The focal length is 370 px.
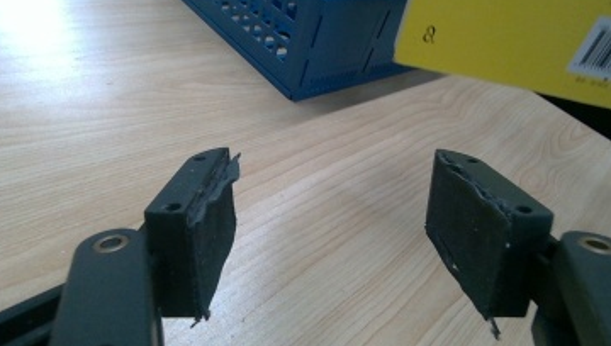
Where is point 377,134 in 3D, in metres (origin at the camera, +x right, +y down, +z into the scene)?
(0.062, -0.033, 0.316)

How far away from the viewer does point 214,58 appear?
33.2 centimetres

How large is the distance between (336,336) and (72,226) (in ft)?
0.48

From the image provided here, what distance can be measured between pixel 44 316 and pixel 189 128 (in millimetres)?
207

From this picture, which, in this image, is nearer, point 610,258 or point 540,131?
point 610,258

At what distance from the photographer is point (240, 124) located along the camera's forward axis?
0.912ft

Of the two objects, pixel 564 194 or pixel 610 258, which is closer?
pixel 610 258

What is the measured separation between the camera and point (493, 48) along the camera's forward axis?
0.21 m

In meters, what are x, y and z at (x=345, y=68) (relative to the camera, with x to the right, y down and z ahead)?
(0.036, -0.094, 0.333)

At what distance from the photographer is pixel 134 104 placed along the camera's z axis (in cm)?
26.3

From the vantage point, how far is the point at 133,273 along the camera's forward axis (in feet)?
0.21

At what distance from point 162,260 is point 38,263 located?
0.14m

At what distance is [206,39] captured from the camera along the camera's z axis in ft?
1.15

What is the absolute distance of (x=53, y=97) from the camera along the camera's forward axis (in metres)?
0.25

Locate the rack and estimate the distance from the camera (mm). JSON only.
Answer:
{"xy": [314, 21], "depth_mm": 272}

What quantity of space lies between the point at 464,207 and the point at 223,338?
0.421 ft

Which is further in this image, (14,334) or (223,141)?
(223,141)

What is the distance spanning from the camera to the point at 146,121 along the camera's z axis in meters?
0.25
